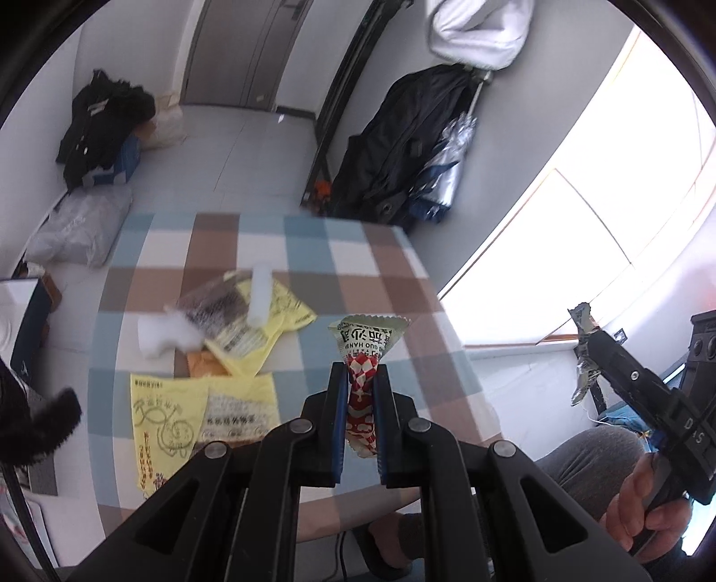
Does the camera see the white bottle @ x=261, y=296 at a greater distance than the red-and-white checked snack wrapper @ x=369, y=331?

Yes.

Estimate the distance between the camera and the big yellow bag @ x=170, y=425. I need it in cm.

About 16.8 cm.

Tell me the distance from the camera to the orange packet @ x=204, y=363. I need it in cm.

About 22.1 cm.

How much larger is the depth of the checked tablecloth @ x=349, y=251 than that of the crumpled wrapper @ x=584, y=381 in cm?

About 27.1 cm.

Which is nearest the camera out of point x=154, y=177 and point x=468, y=192?

Point x=468, y=192.

